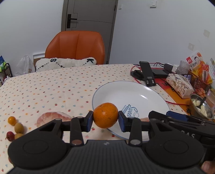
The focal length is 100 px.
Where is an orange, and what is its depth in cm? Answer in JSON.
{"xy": [105, 115], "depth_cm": 13.1}
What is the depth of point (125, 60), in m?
1.410
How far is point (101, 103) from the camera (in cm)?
24.3
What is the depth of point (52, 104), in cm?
24.4
